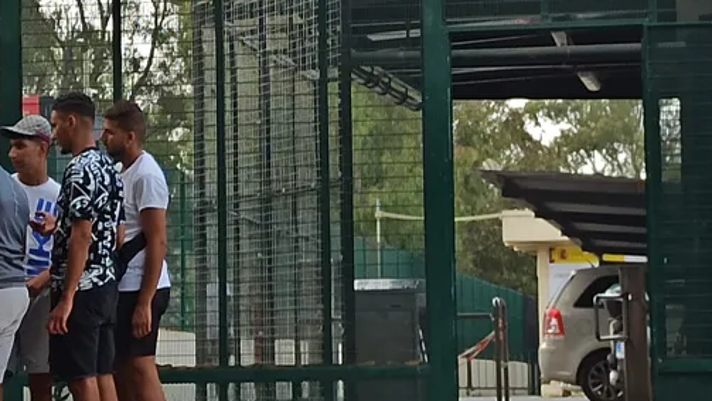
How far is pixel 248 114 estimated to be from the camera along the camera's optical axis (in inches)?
428

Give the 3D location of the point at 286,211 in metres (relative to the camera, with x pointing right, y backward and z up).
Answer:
(-0.40, -10.78, -0.07)

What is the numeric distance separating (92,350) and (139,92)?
2.55m

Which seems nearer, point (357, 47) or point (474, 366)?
point (357, 47)

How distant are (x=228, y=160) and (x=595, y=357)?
38.4 ft

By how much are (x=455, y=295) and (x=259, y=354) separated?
1.18m

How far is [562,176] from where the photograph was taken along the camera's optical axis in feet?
53.7

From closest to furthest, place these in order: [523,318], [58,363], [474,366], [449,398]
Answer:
[58,363] < [449,398] < [474,366] < [523,318]

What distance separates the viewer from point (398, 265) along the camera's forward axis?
10.8 meters

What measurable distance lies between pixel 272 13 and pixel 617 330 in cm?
960

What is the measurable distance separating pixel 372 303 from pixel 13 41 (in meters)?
2.59

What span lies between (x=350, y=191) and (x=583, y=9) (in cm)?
177

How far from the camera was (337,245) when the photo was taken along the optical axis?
422 inches

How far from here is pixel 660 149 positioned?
10830 mm

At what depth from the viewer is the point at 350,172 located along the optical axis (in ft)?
35.3

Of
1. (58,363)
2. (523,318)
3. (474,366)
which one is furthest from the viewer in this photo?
(523,318)

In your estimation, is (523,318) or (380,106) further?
(523,318)

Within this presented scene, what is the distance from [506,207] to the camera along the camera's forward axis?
179 ft

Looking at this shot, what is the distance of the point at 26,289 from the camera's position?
8.64 meters

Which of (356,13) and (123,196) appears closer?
(123,196)

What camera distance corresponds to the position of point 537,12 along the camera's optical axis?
1108 cm

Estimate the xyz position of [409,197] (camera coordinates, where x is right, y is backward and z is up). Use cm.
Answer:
(31, -1083, 2)

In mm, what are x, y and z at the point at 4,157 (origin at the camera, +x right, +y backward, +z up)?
(-2062, -10864, 249)
